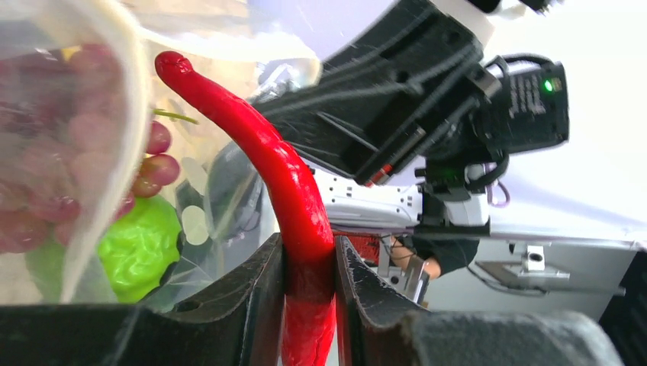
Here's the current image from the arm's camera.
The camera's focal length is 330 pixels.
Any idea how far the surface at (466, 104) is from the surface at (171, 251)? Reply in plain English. Best guess: 7.9 inches.
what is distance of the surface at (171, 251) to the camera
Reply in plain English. Roughly 8.2 inches.
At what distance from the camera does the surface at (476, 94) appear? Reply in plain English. Approximately 7.1 inches.
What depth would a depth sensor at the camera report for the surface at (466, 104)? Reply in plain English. 7.3 inches, roughly.
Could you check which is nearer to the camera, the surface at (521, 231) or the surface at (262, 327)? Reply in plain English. The surface at (262, 327) is nearer.
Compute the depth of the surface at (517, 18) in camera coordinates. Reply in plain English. Looks like 7.4 inches.
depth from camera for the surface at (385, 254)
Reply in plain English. That's 36.5 inches.
